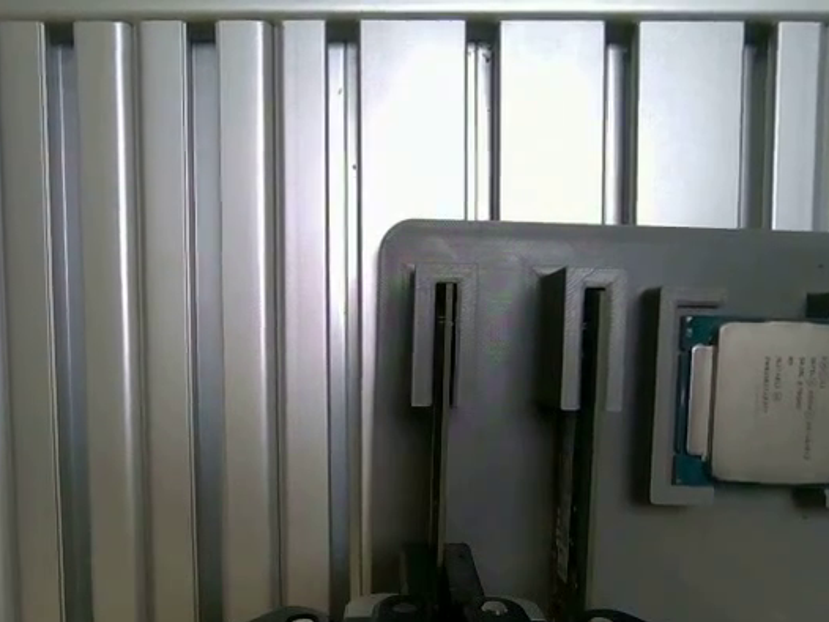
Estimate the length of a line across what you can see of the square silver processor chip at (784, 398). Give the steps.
Actual span ≈ 4.2 cm
Opposite edges: (781, 482), (788, 321)
Span in pixels = √((788 - 781)² + (482 - 321)²) = 161 px
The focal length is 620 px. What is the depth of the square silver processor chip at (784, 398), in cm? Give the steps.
Distance = focal length × actual span / span in pixels = 620 × 4.2 / 161 = 16.2 cm
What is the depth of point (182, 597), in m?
0.18
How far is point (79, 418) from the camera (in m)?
0.18
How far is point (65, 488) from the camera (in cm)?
18.2
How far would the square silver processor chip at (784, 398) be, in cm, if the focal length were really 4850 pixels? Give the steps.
Distance = focal length × actual span / span in pixels = 4850 × 4.2 / 161 = 126.5 cm
